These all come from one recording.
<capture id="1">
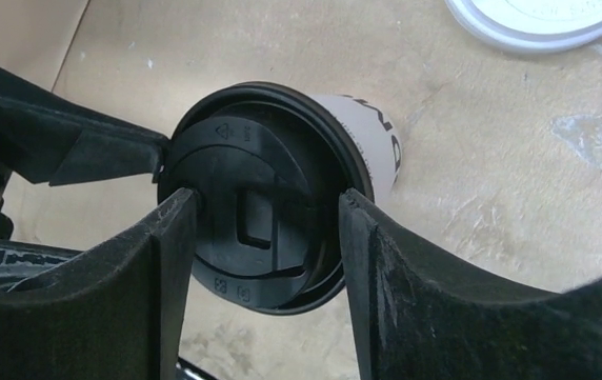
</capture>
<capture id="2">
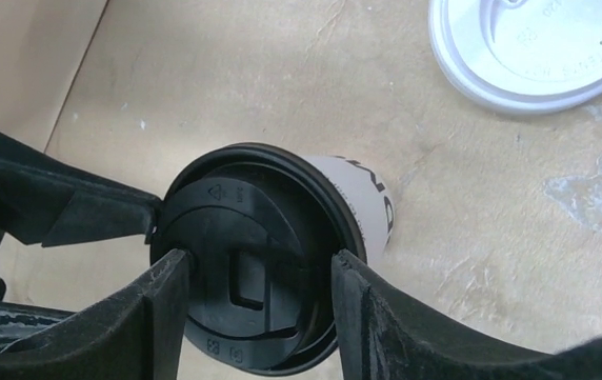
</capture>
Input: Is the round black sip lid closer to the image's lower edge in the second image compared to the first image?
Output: Yes
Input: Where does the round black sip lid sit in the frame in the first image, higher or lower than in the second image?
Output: Higher
